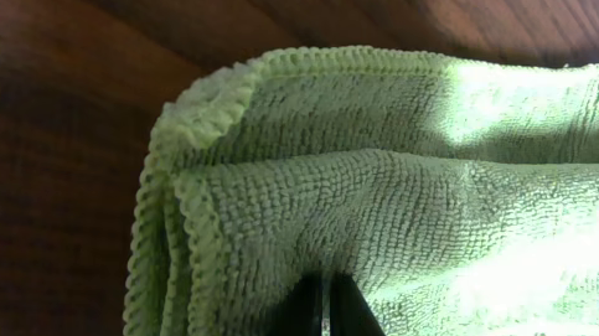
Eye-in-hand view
How much further away from here is the spot at pixel (496, 305) than the spot at pixel (264, 174)? About 5.1cm further away.
How much further away from here is the spot at pixel (567, 71) than the spot at pixel (407, 210)? About 3.3cm further away.
Would the spot at pixel (186, 151) be more than 9.9cm from the camera in this shot? no
What is the depth value of the spot at pixel (226, 325)? 7.7cm.
What's the range from the camera to the spot at pixel (336, 141)? Its depth is about 9.1cm.
How far from the spot at pixel (567, 71) is the spot at pixel (496, 305)? It comes to 8.0cm.
